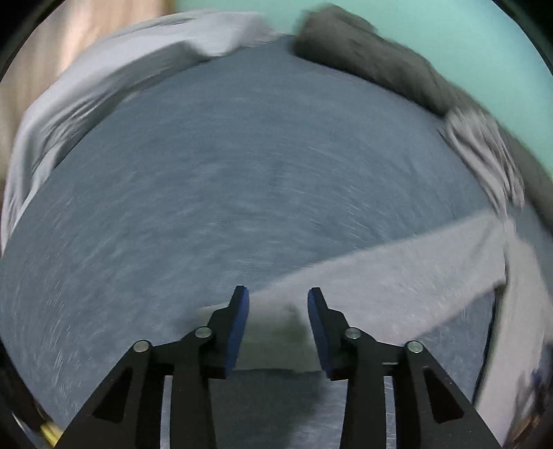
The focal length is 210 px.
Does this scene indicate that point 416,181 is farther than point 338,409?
Yes

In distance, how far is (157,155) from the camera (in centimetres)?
24.6

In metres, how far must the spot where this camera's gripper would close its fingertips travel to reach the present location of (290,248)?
0.081

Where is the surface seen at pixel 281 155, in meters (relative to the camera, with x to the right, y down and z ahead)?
(0.007, -0.105, 0.274)

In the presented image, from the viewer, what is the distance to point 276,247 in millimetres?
207

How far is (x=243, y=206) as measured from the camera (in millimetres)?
225

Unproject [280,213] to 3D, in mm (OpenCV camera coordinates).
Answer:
(4, -21, 227)

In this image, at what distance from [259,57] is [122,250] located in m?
0.668

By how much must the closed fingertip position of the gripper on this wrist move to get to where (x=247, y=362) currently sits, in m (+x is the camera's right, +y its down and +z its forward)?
(-0.025, 0.075, 0.024)

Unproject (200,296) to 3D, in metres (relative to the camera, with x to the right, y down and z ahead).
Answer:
(-0.067, 0.056, 0.173)

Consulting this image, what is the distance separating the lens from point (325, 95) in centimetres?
39.8

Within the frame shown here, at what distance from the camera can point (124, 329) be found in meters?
0.146

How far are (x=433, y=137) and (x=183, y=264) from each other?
0.617m

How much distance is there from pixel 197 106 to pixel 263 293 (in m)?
0.339

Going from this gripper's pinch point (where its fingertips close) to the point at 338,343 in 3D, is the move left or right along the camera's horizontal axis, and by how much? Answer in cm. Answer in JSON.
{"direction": "right", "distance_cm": 2.3}

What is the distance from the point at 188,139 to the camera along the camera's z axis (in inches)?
10.52

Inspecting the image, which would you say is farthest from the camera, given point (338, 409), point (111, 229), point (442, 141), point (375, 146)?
point (442, 141)

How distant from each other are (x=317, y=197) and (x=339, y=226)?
1.77 inches

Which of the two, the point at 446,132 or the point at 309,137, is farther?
the point at 446,132

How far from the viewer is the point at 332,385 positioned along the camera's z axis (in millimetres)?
151

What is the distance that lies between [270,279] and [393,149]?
33.1 centimetres

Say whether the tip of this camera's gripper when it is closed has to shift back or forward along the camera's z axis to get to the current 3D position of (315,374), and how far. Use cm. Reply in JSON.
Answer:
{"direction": "forward", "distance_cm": 2.5}

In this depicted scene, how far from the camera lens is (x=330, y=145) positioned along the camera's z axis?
30.3cm

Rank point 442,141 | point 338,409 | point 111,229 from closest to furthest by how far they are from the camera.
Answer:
point 338,409, point 111,229, point 442,141

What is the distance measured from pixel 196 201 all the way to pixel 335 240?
15.5cm

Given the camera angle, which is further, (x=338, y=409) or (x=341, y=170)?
(x=341, y=170)

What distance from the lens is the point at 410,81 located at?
0.467 meters
